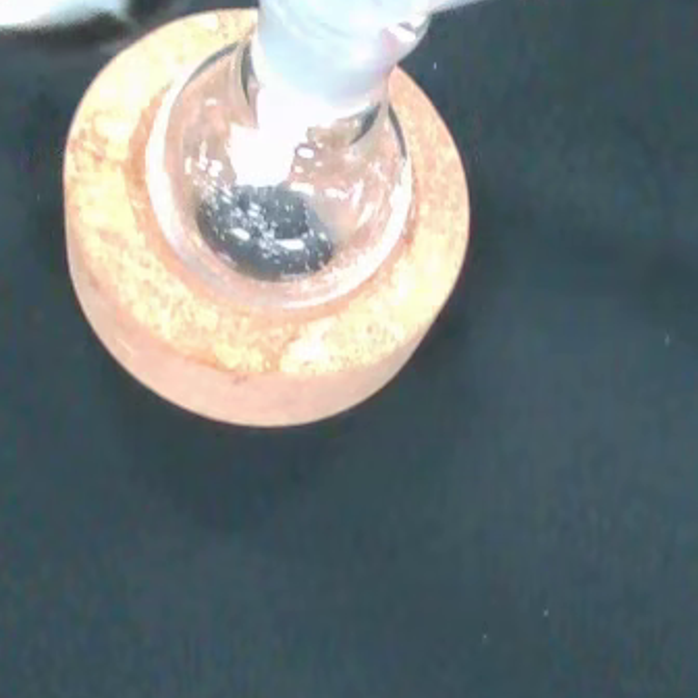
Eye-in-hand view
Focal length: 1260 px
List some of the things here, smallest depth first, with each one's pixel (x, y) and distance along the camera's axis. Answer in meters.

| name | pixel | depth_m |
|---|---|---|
| round-bottom glass flask | [271, 196] | 0.232 |
| cork ring stand | [208, 354] | 0.236 |

